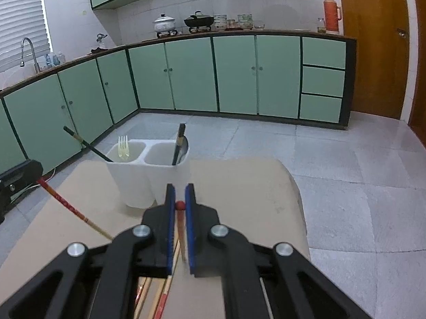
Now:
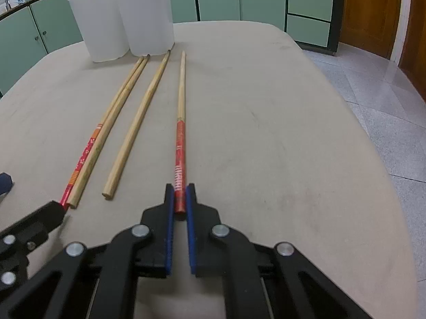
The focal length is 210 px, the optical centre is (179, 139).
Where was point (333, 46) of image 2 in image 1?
[345, 121]
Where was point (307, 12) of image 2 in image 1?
[320, 89]
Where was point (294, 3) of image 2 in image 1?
[308, 81]
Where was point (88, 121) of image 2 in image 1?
hidden
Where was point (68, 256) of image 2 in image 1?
on the gripper
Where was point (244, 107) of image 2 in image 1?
hidden
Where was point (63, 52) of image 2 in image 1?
[96, 168]
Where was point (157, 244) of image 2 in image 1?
on the gripper
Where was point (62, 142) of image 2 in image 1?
hidden
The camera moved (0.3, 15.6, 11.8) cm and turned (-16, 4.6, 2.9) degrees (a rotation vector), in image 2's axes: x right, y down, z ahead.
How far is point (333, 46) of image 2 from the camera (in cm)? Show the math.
Same point in image 1: (345, 121)
Lens distortion: too large to triangulate
Estimated depth ≈ 123.2 cm
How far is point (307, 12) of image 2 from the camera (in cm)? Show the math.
Same point in image 1: (320, 89)
Lens distortion: too large to triangulate
Estimated depth ≈ 115.2 cm
